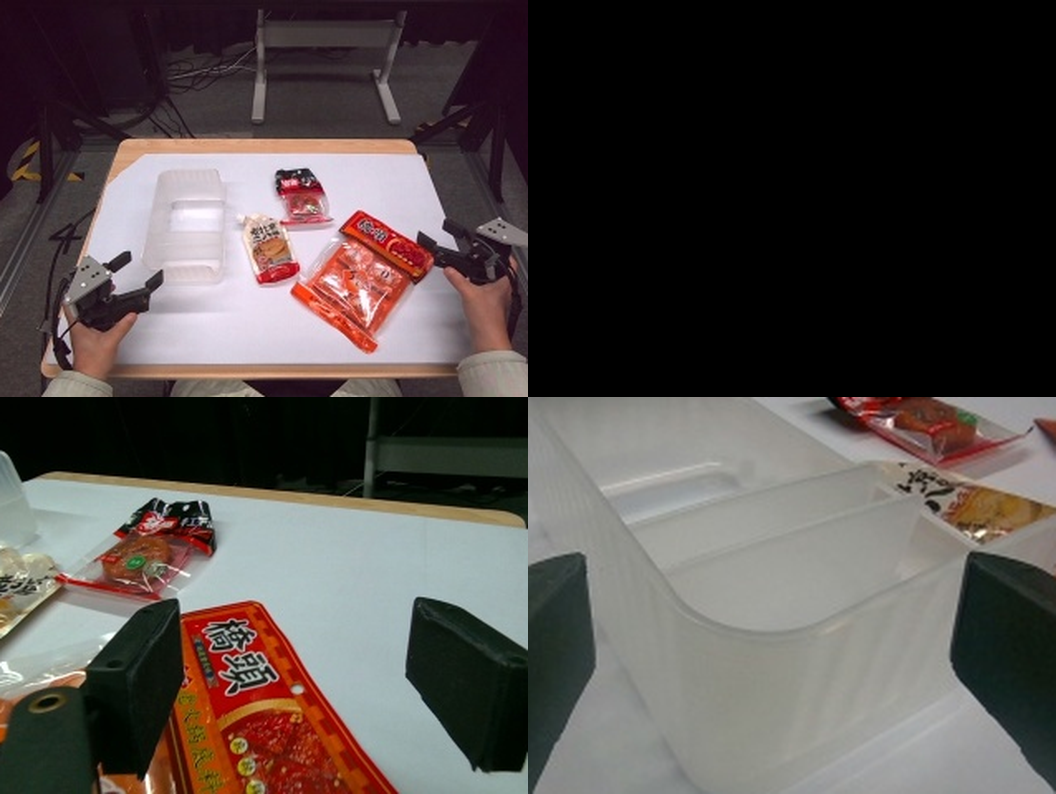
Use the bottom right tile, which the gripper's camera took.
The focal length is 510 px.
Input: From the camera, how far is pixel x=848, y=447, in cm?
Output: 39.7cm.
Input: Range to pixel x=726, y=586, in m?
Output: Approximately 0.185m.
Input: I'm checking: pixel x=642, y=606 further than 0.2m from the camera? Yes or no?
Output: No.
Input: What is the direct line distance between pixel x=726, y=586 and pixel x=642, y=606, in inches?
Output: It's about 2.3in.
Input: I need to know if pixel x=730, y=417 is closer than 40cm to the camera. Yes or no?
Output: Yes.
